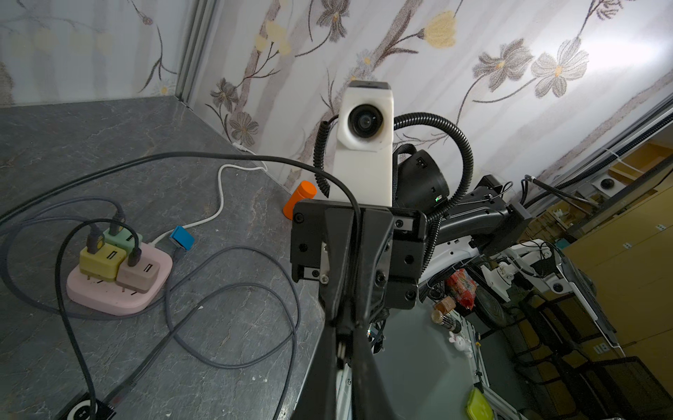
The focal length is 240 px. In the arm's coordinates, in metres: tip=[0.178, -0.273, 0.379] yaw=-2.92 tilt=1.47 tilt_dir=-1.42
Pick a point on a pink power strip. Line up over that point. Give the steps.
Pink power strip: pixel (103, 296)
Where the gripper would land: below the image
Error right in the image ≈ -0.161 m
Error up in the image ≈ 0.149 m
Image right, in the arm's axes = (cos(yaw), sin(yaw)) = (cos(-2.92), sin(-2.92)) = (-0.976, -0.220)
Image up, in the arm's axes = (-sin(yaw), cos(yaw)) = (0.220, -0.976)
Move = error right × image right + error up × image up = -0.161 × (-0.976, -0.220) + 0.149 × (0.220, -0.976) = (0.190, -0.110) m
Goal = tip + move = (0.178, -0.273) + (0.190, -0.110) = (0.368, -0.383) m
Distance to move = √(0.190² + (-0.110)²) = 0.220 m
Lined up before moving (within 0.02 m)? 0.220 ≥ 0.02, so no
